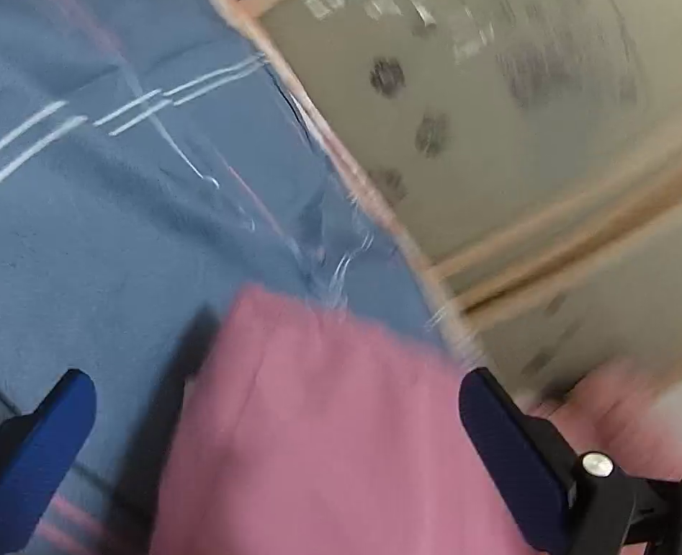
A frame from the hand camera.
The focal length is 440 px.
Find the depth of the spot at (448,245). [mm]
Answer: 1087 mm.
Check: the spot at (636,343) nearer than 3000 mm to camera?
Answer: Yes.
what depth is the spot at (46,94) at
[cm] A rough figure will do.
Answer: 19 cm.
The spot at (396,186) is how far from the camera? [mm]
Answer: 1001 mm.
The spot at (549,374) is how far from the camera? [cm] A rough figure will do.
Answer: 135 cm.
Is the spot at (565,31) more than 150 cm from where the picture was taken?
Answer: No.
